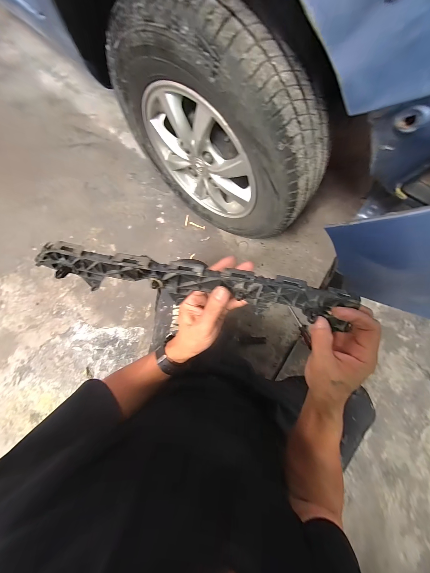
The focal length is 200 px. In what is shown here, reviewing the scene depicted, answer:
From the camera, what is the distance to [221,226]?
768 mm

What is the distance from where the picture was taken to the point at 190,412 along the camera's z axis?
436 mm

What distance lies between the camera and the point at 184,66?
1.079 feet

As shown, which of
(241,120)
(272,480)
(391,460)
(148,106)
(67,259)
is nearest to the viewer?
(67,259)

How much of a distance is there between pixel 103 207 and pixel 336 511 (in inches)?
42.35

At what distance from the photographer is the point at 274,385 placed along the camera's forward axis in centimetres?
47.5

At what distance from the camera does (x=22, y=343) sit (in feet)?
2.478

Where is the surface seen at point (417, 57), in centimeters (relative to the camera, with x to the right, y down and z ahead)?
(17.9, -20.3, 17.9)

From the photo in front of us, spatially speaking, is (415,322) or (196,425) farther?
(415,322)

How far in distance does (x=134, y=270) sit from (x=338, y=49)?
12.09 inches

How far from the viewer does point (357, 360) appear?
0.234 meters

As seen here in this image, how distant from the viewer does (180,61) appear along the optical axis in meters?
0.325

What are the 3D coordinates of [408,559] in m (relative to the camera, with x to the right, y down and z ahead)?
(0.675, 0.953, 0.705)

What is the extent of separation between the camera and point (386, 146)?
27.6 cm

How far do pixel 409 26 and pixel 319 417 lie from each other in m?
0.415

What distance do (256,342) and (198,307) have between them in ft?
1.922

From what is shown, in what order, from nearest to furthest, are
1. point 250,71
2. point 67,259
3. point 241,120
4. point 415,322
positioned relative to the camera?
point 67,259 → point 250,71 → point 241,120 → point 415,322

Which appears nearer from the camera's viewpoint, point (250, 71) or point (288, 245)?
point (250, 71)

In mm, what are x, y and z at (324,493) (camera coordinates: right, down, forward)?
(161, 304, 297)

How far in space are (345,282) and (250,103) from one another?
0.973 metres

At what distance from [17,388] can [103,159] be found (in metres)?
0.960

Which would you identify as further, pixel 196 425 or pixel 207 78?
pixel 196 425

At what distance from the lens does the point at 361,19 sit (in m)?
0.178
